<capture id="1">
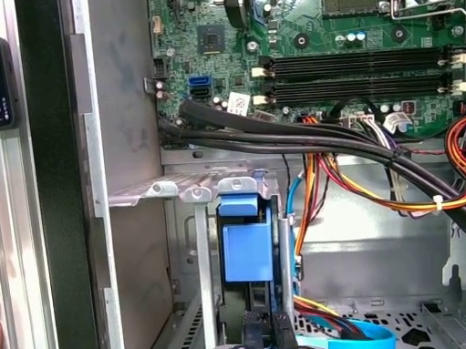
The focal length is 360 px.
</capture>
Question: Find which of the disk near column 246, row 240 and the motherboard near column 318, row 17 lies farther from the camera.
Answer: Farther: the motherboard

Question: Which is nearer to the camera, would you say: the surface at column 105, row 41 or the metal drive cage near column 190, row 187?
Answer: The metal drive cage near column 190, row 187 is closest.

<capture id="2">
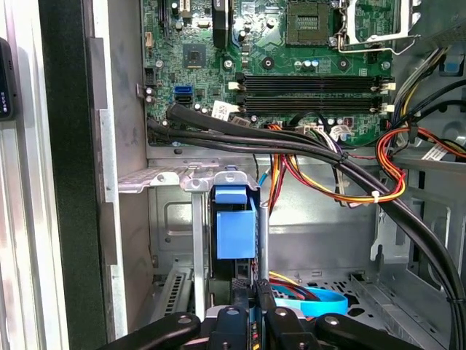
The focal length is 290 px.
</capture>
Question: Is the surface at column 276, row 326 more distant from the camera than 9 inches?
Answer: No.

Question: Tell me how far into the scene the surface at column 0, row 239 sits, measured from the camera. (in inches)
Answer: The depth is 12.3 inches.

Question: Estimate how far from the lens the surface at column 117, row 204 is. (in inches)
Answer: Roughly 5.6 inches.

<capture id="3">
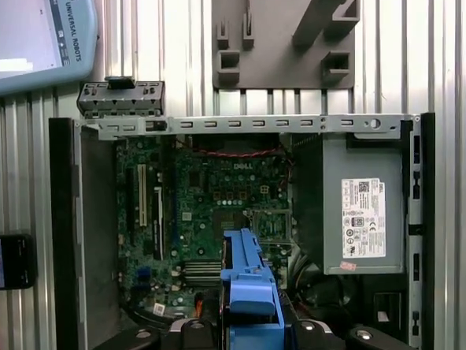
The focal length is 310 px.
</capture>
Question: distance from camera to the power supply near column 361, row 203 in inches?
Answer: Estimated at 11.9 inches.

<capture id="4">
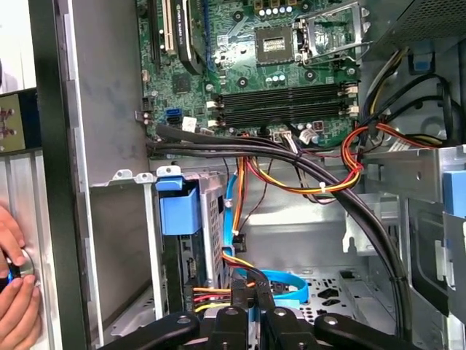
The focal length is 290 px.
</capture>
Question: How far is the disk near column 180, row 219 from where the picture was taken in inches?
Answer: It's about 7.9 inches away.

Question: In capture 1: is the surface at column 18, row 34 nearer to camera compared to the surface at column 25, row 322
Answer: Yes.

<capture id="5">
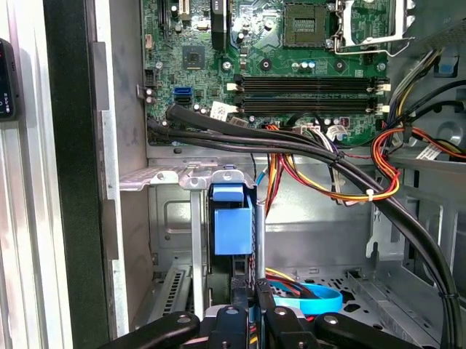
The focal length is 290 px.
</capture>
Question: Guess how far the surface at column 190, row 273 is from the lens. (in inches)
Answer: It's about 11.9 inches away.

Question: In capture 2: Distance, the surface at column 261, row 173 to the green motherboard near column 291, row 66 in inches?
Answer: Approximately 4.4 inches.

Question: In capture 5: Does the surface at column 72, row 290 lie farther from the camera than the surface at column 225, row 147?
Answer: No.

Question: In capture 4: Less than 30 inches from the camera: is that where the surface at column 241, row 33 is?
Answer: Yes.

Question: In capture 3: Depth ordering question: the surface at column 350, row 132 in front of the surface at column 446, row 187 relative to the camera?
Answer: Yes.

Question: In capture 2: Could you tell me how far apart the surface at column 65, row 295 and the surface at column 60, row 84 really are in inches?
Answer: Best guess: 3.9 inches.

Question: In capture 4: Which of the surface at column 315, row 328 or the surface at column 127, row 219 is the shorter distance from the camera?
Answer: I'd say the surface at column 315, row 328.

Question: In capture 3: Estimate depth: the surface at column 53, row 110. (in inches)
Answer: Close to 17.8 inches.

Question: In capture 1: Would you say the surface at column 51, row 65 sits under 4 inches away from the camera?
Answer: No.

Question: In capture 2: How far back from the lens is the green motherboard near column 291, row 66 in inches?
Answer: Looks like 11.2 inches.

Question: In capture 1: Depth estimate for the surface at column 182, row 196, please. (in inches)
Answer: Close to 6.4 inches.

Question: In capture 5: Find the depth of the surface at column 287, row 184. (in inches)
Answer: About 12.8 inches from the camera.

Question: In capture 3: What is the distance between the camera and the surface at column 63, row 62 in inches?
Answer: About 16.5 inches from the camera.

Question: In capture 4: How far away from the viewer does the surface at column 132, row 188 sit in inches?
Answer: Around 12.4 inches.

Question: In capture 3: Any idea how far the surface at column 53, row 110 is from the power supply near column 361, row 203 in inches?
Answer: I get 17.1 inches.

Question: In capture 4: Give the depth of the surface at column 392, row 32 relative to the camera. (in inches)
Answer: Roughly 10.0 inches.

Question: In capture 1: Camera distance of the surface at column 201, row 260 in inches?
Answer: The surface at column 201, row 260 sits about 6.7 inches away.

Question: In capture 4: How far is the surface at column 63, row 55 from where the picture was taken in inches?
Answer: Approximately 7.6 inches.

